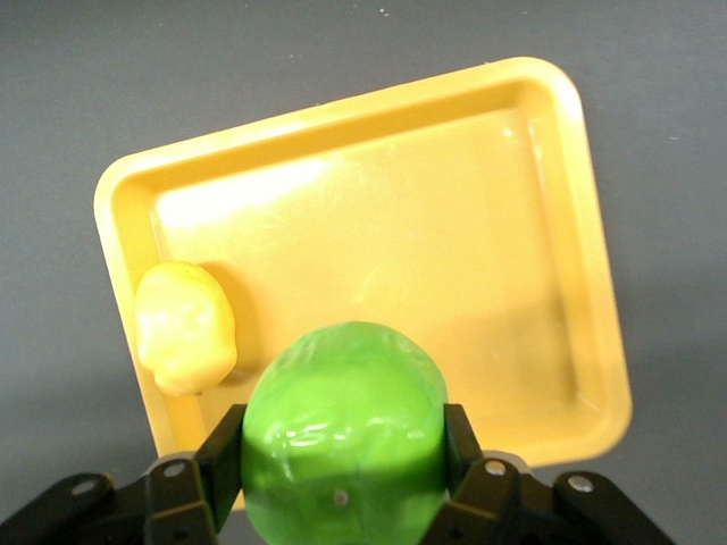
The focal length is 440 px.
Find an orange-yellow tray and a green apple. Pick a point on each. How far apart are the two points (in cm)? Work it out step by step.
Orange-yellow tray: at (427, 209), depth: about 30.9 cm
Green apple: at (344, 422), depth: about 12.8 cm
Difference in the image plane: about 10.2 cm
Depth difference = 30.9 - 12.8 = 18.1 cm
Distance = sqrt(difference in the image plane^2 + depth difference^2) = sqrt(10.2^2 + 18.1^2) = 20.8 cm
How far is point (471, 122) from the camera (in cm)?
30.1
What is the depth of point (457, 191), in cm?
30.7
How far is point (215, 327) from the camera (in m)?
0.284
